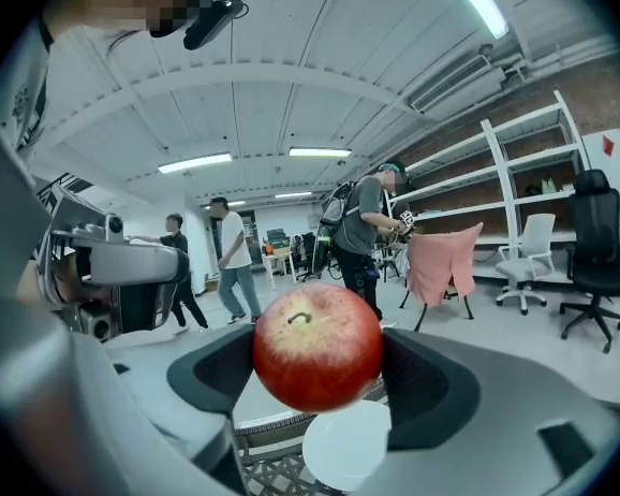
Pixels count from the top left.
Compute the depth of the surface at (285, 143) in camera coordinates. about 2.58 metres
Say which is more distant from the camera: the surface at (281, 143) or the surface at (323, 243). the surface at (281, 143)
Please report the distance between the lens and the surface at (198, 273). about 3.73 metres
Is the camera closer to the surface at (390, 209) than to the surface at (401, 319)? (Y/N) N
Is the surface at (219, 137) less than 1 metre out from the lens? (Y/N) N
How far is the surface at (281, 143) located from the surface at (390, 209)? about 2.34 metres
